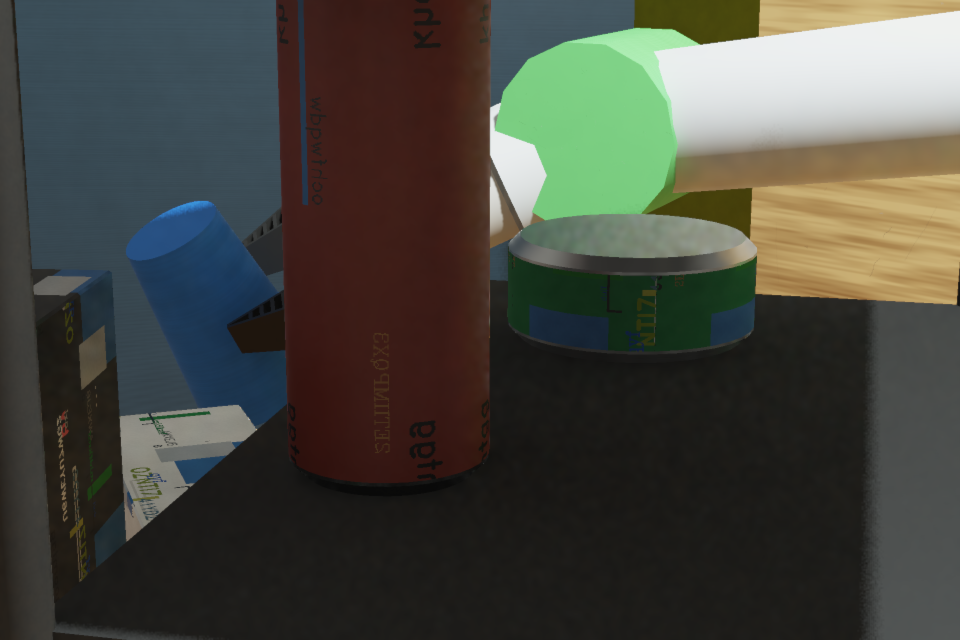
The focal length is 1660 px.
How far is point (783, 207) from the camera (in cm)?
115.8
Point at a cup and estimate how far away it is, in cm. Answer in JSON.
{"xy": [201, 304], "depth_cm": 89.0}
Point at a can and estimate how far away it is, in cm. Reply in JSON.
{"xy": [631, 287], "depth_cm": 53.2}
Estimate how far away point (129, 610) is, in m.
0.35
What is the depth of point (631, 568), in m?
0.38
